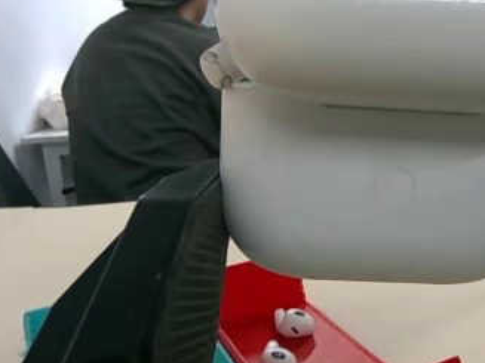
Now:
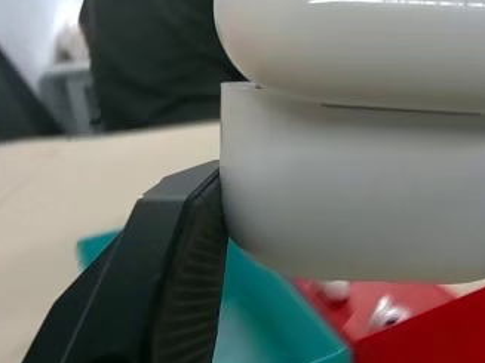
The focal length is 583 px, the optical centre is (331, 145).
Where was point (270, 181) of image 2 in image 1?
moved
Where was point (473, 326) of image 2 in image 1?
out of view
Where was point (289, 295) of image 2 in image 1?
out of view
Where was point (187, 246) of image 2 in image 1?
on the gripper
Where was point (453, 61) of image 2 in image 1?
moved
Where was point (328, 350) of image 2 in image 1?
out of view
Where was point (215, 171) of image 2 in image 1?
on the gripper
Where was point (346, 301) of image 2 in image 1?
out of view
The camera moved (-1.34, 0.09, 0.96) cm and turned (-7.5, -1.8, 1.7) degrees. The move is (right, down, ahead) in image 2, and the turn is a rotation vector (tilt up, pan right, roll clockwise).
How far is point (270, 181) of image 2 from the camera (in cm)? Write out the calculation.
Match in image 1: it moved, so can't triangulate
Estimated depth ≈ 8.6 cm
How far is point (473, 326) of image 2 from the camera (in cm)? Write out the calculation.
Match in image 1: out of view, so can't triangulate
Estimated depth ≈ 22.2 cm
